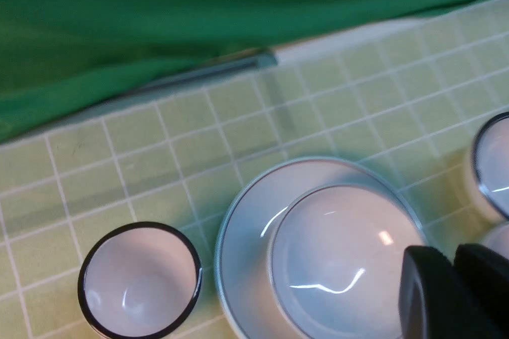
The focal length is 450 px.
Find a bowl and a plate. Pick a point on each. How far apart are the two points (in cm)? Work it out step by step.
Bowl: pixel (141, 270), depth ~ 30.7 cm
Plate: pixel (306, 174), depth ~ 38.3 cm
Offset in the image plane ~ 13.4 cm
Depth offset = 38.3 - 30.7 = 7.6 cm
Distance = sqrt(offset in the image plane**2 + depth offset**2) = sqrt(13.4**2 + 7.6**2) = 15.4 cm
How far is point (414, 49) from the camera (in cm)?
46.3
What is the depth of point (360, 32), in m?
0.46
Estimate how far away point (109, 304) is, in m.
0.29
